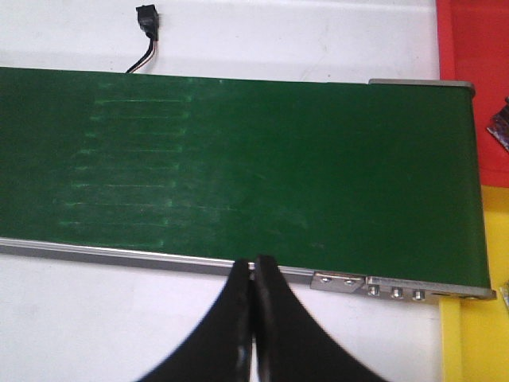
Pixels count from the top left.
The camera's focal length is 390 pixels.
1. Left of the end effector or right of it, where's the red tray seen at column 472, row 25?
That's right.
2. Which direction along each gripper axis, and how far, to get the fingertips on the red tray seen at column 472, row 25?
Move the gripper 22.2cm to the right, 7.8cm up and 34.0cm forward.
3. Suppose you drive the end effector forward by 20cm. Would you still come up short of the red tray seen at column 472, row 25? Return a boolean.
true
